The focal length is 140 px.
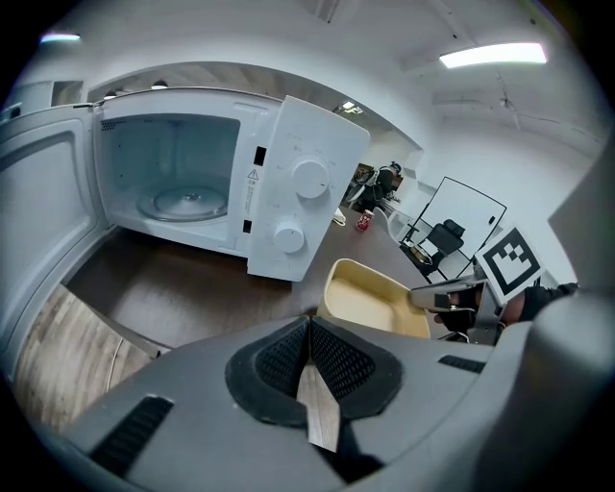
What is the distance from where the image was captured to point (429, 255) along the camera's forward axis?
63.81 inches

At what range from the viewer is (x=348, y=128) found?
4.70 inches

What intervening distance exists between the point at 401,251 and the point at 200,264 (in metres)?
0.760

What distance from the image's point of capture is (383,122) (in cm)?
203.6

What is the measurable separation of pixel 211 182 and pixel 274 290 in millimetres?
350

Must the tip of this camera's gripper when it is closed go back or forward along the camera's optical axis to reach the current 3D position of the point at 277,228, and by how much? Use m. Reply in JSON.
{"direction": "forward", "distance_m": 0.066}

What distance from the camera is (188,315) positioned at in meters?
0.154

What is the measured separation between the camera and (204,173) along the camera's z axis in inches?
12.93

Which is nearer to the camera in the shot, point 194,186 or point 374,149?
point 194,186

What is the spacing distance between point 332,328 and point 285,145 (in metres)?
0.163

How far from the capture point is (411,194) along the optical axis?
261.0 centimetres

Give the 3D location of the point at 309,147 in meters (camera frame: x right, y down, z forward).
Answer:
(0.002, -0.098, 0.129)

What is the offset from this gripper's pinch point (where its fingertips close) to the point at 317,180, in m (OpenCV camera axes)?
(0.002, -0.118, 0.026)

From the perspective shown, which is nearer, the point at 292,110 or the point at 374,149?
the point at 292,110

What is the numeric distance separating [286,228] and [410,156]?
12.743 ft

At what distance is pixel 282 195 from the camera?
0.158m

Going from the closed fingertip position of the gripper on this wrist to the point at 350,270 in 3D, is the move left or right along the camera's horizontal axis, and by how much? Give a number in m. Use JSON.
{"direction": "right", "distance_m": 0.061}

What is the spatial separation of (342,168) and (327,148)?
0.090 feet

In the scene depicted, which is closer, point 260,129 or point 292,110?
point 292,110

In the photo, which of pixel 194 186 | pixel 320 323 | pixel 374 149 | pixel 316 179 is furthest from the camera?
pixel 374 149

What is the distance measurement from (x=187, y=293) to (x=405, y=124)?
3.523 meters

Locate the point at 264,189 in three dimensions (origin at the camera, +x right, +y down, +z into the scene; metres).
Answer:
(-0.048, -0.062, 0.152)

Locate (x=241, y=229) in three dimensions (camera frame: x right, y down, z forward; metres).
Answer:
(-0.102, -0.025, 0.212)

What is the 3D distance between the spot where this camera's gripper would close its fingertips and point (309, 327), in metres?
0.014

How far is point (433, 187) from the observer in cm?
209.5

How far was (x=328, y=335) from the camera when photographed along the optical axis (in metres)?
0.083

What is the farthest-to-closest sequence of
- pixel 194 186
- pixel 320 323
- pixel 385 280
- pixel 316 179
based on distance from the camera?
pixel 194 186
pixel 385 280
pixel 316 179
pixel 320 323
